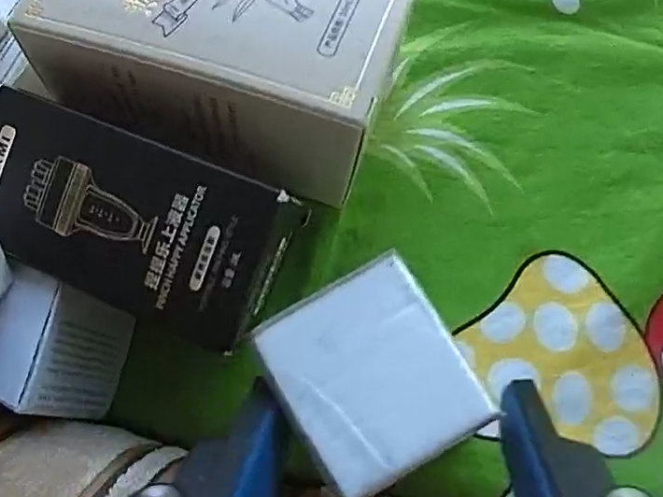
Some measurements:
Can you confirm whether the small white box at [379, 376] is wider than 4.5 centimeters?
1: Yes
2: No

2

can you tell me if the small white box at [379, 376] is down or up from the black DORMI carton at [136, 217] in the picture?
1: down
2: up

1

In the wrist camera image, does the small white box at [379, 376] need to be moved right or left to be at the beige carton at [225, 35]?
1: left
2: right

1

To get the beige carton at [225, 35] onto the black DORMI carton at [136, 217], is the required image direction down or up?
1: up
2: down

2

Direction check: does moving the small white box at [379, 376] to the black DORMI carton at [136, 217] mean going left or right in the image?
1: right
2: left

2

